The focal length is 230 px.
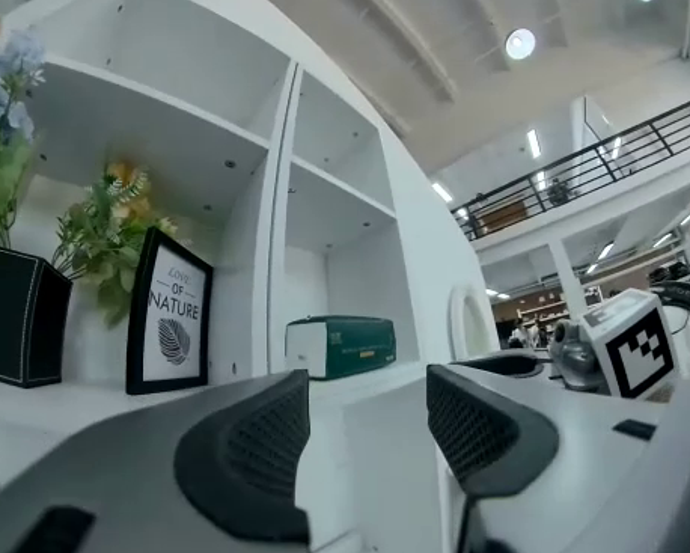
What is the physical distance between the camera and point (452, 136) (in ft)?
12.582

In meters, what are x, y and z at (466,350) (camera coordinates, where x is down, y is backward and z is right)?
(0.378, -1.022, 0.597)

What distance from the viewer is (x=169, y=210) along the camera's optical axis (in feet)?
1.231

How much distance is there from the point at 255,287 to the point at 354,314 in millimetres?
328

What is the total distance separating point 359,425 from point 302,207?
1.605 feet

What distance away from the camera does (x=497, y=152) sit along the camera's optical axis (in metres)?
3.733

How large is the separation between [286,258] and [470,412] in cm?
53.3

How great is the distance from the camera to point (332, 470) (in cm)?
45.9

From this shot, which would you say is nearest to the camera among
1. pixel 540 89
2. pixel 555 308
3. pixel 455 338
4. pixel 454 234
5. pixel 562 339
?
pixel 562 339

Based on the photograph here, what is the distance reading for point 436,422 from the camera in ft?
0.265

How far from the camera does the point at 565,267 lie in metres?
2.531

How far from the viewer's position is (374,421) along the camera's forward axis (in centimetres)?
44.8

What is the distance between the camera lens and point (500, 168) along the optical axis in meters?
3.910

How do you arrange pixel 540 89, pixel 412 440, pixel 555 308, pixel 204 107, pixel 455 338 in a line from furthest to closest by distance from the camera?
pixel 555 308, pixel 540 89, pixel 455 338, pixel 204 107, pixel 412 440

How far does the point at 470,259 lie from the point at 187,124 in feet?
7.199

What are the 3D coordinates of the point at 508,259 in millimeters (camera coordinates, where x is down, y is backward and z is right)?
(-249, -3290, 2755)

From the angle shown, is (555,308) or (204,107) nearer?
(204,107)

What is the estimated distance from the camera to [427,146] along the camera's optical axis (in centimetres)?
417.4

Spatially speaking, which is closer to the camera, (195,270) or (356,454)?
(195,270)

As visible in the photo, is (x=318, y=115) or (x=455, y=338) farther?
(x=455, y=338)

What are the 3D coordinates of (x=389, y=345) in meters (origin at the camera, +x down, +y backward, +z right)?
(0.114, -0.359, 0.071)

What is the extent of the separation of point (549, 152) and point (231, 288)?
598.6 cm
